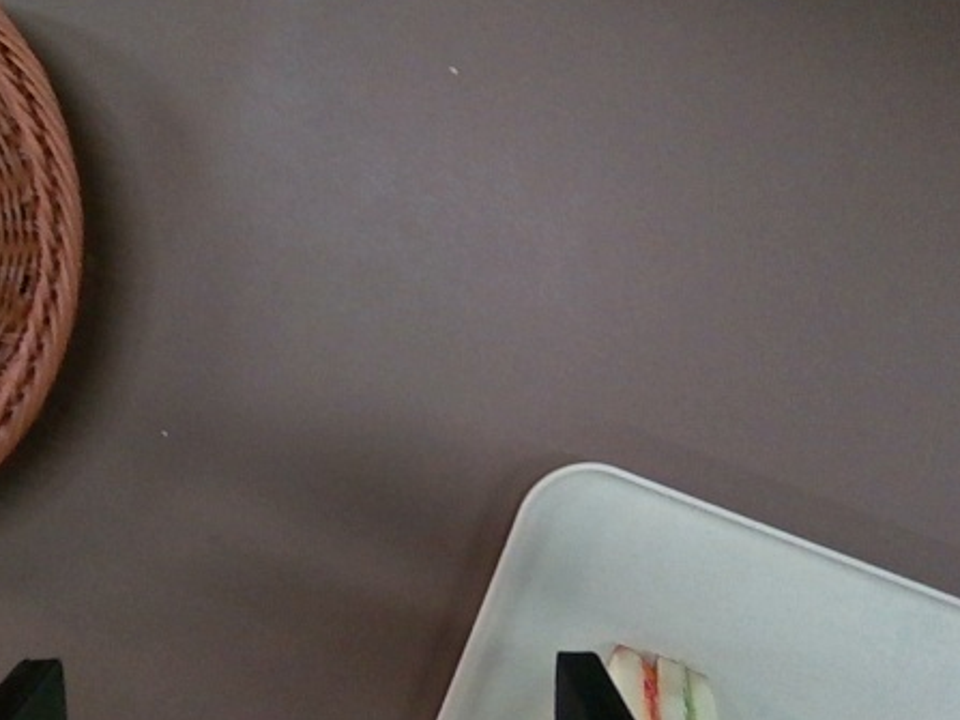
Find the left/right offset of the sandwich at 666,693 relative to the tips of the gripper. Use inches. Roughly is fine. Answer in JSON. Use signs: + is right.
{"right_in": 6}

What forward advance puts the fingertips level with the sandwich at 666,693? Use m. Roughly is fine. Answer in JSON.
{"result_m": 0.20}

